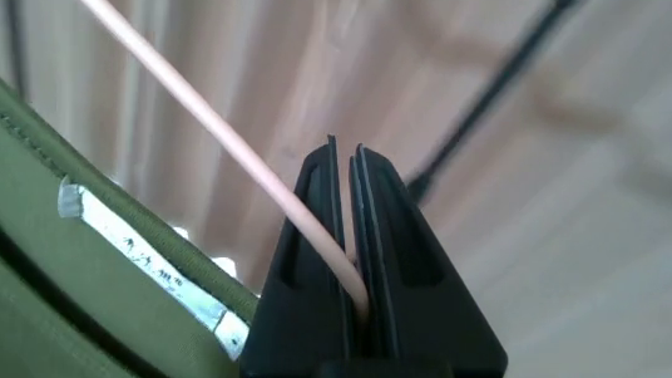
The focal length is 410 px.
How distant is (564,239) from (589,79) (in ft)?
0.882

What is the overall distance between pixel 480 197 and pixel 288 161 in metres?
0.368

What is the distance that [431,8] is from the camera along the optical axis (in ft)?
1.791

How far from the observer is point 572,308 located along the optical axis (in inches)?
29.29

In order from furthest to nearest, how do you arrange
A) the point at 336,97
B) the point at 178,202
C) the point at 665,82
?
1. the point at 178,202
2. the point at 336,97
3. the point at 665,82

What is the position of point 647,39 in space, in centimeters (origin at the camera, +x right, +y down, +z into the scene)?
(36.0, -17.3, 47.9)

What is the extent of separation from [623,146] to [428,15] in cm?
31.8

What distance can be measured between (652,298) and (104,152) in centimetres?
115.1

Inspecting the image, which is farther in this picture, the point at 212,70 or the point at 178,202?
the point at 178,202

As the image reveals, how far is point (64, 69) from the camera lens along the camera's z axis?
0.882m

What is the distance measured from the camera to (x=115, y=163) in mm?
1004

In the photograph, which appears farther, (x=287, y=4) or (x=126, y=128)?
(x=126, y=128)

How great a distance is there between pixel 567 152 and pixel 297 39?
0.437 m

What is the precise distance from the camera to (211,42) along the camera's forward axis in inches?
27.37

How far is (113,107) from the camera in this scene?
87.1 cm

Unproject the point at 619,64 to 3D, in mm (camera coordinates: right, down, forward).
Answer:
(346, -152, 504)

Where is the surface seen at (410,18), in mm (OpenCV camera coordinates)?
(103, -237, 564)

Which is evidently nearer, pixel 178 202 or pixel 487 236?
pixel 487 236

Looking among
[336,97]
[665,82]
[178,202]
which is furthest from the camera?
[178,202]

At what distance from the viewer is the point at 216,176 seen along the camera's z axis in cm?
90.2

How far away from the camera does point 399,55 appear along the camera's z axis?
1.968 ft

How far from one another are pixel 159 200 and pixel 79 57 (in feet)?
1.265

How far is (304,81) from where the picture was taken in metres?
0.693
